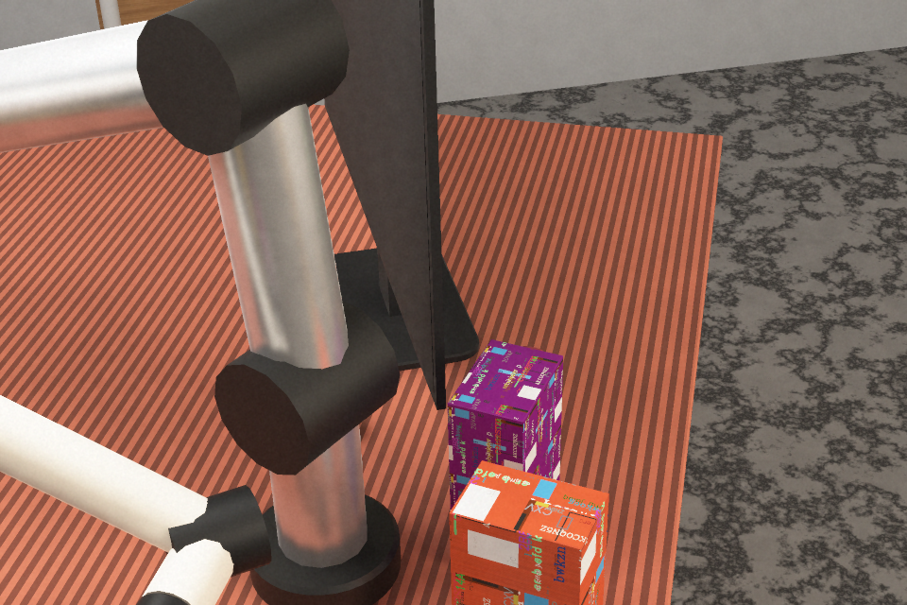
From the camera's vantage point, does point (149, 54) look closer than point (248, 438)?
Yes

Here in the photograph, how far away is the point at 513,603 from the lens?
983 mm

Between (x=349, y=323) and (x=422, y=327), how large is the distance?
0.472 ft

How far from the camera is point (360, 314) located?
1040 mm

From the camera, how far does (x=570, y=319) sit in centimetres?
143.5

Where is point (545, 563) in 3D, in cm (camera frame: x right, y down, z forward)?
(6.3, 17.8, 94.8)

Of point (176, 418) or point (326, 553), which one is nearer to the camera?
point (326, 553)

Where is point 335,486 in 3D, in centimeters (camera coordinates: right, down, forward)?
(-8.9, 13.9, 105.5)

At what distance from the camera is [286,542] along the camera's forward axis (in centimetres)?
109.5

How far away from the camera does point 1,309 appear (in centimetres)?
147.1

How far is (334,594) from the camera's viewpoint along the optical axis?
3.538 feet

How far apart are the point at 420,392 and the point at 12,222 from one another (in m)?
0.588

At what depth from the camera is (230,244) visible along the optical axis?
96.2cm

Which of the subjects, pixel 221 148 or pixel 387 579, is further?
pixel 387 579

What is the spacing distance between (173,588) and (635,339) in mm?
638

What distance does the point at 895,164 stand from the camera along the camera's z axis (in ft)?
11.026

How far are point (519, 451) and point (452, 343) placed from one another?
13.88 inches
